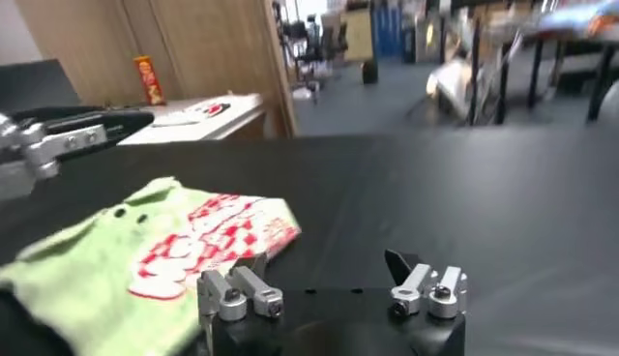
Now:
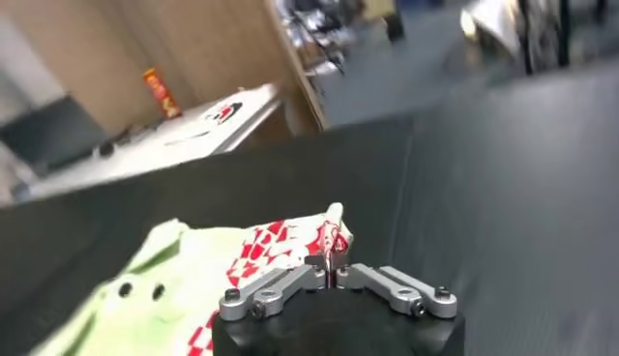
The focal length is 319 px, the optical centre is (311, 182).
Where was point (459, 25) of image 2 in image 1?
[425, 85]
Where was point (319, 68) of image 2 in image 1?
[296, 92]
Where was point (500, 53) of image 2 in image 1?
[452, 116]
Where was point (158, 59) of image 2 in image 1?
[147, 50]
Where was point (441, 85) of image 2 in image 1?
[401, 131]
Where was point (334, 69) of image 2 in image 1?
[308, 96]
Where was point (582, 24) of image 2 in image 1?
[518, 106]
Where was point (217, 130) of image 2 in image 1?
[205, 122]
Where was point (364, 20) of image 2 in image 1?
[344, 59]
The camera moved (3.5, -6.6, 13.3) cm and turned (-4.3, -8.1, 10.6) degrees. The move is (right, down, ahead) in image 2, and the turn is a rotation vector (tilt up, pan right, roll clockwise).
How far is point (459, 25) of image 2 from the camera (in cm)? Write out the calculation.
Match in image 1: (425, 85)
Lens distortion: small
Corrected for the turn = (425, 85) rotated by (4.3, 8.1, -10.6) degrees = (458, 26)
Shift in x = 458 - 459 = -1 px, too small to triangulate
Estimated depth ≈ 382.4 cm
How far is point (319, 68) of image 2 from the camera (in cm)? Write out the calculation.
Match in image 1: (296, 92)
Lens distortion: small
Corrected for the turn = (296, 92) rotated by (4.3, 8.1, -10.6) degrees = (322, 66)
Shift in x = 322 - 319 = 3 px, too small to triangulate
Estimated depth ≈ 474.7 cm
